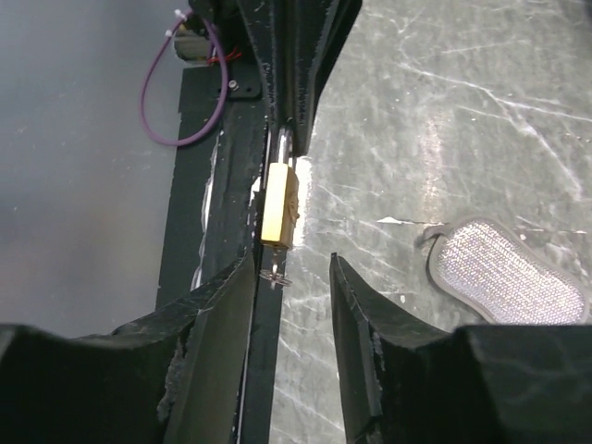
pixel (225,417)-pixel (555,251) closer to camera - pixel (225,417)
measured depth of pixel (135,338) - 68 millimetres
pixel (567,162) / pixel (225,417) distance - 438 millimetres
sensor-to-pixel (567,162) distance - 389 millimetres
distance from camera to pixel (222,53) - 472 millimetres
pixel (247,246) depth (from camera) - 435 millimetres
